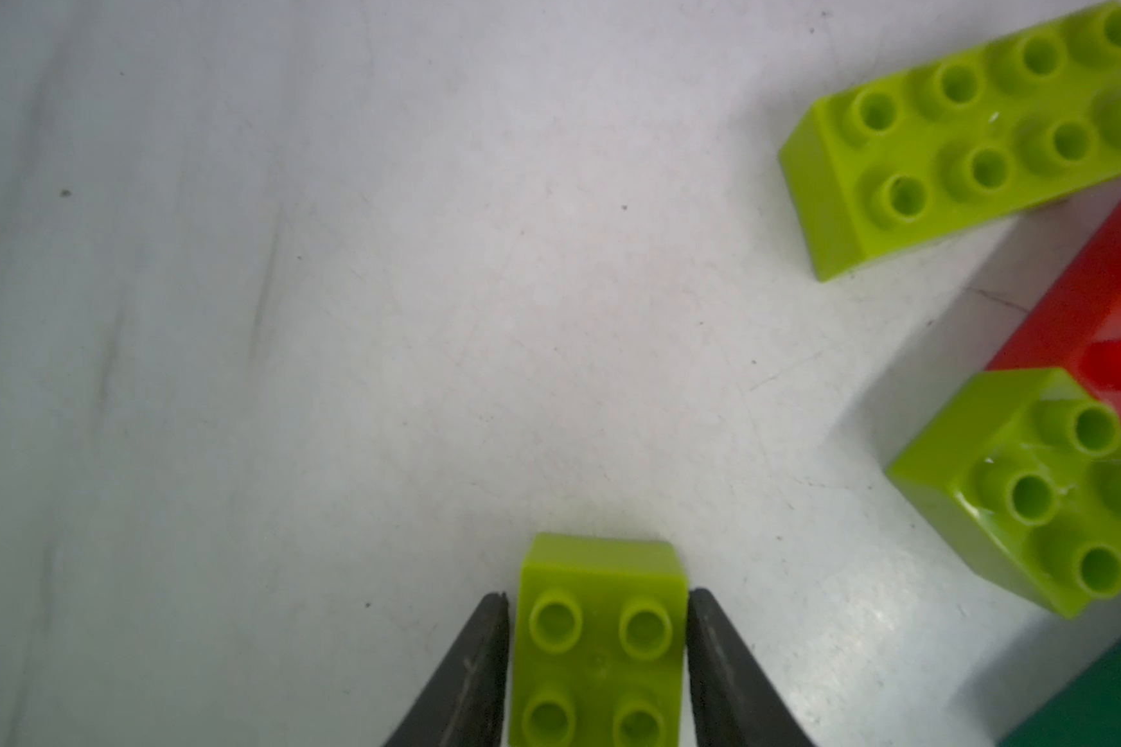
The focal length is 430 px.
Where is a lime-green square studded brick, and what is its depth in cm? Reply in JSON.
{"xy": [602, 593], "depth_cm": 7.8}
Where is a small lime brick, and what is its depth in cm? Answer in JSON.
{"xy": [984, 132], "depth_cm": 7.9}
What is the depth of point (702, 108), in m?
0.10
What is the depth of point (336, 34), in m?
0.10
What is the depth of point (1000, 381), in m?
0.09
